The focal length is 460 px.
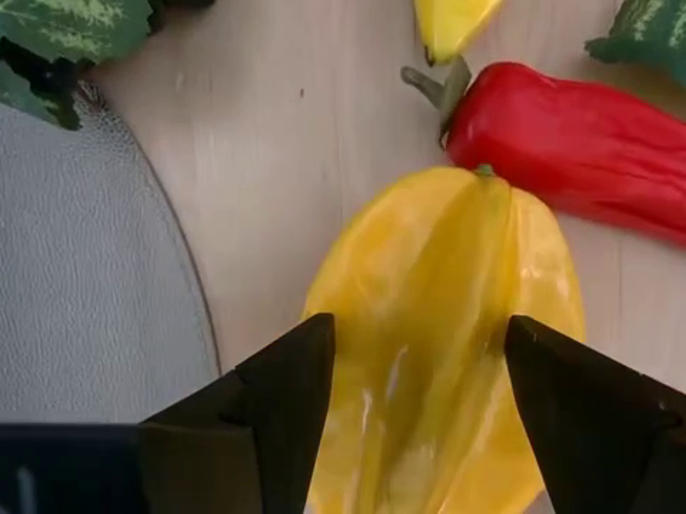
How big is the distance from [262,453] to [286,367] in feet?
0.052

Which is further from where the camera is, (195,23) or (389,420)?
(195,23)

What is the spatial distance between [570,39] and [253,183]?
122 mm

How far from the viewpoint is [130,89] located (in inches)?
6.41

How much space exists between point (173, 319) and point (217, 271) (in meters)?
0.022

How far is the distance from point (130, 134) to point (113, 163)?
0.037 ft

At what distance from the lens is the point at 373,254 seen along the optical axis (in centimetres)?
11.1

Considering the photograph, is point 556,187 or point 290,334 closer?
point 290,334

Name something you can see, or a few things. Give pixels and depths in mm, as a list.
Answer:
- yellow star-shaped fruit [446, 321]: 104 mm

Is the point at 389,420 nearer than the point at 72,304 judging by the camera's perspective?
Yes

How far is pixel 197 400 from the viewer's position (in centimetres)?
6.9

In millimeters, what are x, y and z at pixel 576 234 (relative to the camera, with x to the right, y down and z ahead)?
(83, -8, 158)

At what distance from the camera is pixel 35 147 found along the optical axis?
0.163 metres

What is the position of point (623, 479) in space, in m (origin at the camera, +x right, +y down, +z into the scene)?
(0.040, 0.031, 0.061)

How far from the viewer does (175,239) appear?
0.162 metres

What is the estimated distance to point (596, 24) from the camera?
0.156 meters

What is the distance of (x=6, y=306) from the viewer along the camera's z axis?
165 millimetres

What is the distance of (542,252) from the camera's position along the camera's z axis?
112 millimetres
